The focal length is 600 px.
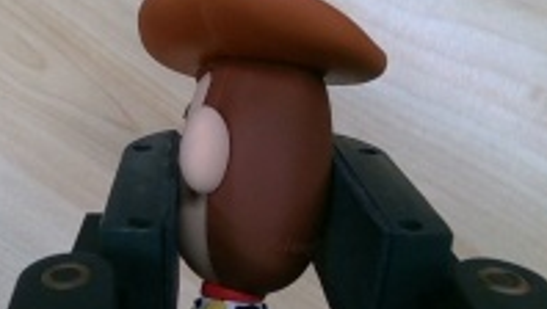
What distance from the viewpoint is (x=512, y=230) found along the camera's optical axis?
0.887 feet

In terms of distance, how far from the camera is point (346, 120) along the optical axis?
265mm

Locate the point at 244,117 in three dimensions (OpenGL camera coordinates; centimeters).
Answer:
(-0.5, 0.6, -9.0)

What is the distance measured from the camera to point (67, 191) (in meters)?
0.250

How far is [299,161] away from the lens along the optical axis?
9.1cm

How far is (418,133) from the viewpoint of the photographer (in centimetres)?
26.8

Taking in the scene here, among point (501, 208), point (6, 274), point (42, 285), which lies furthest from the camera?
point (501, 208)

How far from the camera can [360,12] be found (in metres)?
0.268

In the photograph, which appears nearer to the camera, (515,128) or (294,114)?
(294,114)

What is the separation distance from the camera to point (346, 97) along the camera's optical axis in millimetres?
265

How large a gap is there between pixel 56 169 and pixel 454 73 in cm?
17.7

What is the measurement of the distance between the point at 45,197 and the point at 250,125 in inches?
7.37

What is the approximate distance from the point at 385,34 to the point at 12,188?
175 millimetres

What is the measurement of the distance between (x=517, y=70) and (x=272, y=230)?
0.716 ft

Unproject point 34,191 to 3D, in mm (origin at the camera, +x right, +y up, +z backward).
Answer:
(-103, -16, -249)

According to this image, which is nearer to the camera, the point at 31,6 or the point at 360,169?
the point at 360,169

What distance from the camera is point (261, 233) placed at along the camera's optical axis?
88 mm

